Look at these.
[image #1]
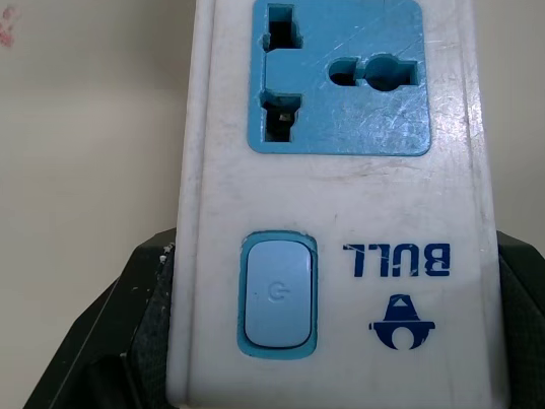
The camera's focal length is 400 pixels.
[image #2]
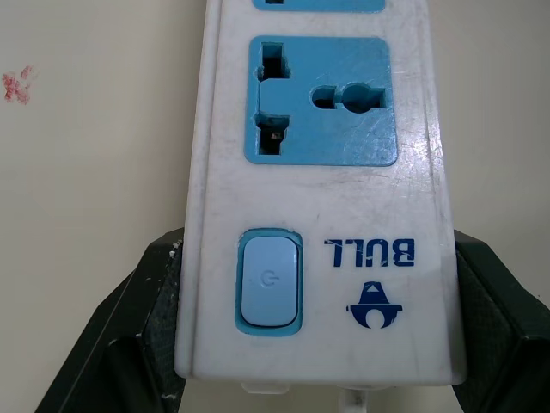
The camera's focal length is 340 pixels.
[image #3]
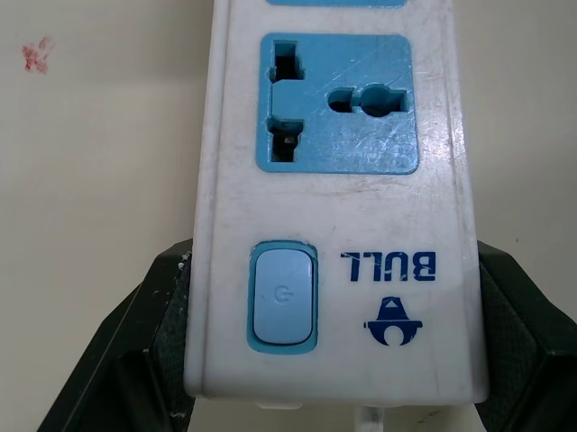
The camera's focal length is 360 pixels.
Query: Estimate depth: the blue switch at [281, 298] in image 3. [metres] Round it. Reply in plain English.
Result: From the lens, the blue switch at [281, 298] in image 3 is about 0.07 m away.
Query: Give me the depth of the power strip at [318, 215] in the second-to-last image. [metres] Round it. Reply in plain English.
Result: The distance between the lens and the power strip at [318, 215] in the second-to-last image is 0.07 m.
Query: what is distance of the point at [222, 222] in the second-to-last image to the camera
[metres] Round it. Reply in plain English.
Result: The z-distance from the camera to the point at [222, 222] in the second-to-last image is 0.07 m.
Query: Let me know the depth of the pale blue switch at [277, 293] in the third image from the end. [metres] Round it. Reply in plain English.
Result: The pale blue switch at [277, 293] in the third image from the end appears at a camera distance of 0.07 m.
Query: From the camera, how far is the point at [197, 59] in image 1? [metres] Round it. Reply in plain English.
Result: The z-distance from the camera to the point at [197, 59] in image 1 is 0.08 m.
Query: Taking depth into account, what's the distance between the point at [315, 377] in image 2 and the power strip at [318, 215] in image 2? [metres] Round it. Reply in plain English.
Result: A string stretched from the point at [315, 377] in image 2 to the power strip at [318, 215] in image 2 would measure 0.03 m.
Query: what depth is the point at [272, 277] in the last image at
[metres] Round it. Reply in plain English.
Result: The distance from the camera to the point at [272, 277] in the last image is 0.07 m.
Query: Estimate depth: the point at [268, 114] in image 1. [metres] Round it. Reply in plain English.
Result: The depth of the point at [268, 114] in image 1 is 0.08 m.
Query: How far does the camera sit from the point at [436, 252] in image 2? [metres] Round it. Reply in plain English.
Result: The point at [436, 252] in image 2 lies at roughly 0.07 m from the camera.
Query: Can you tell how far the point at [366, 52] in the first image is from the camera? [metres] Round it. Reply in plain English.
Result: Seen from the camera, the point at [366, 52] in the first image lies at a depth of 0.08 m.
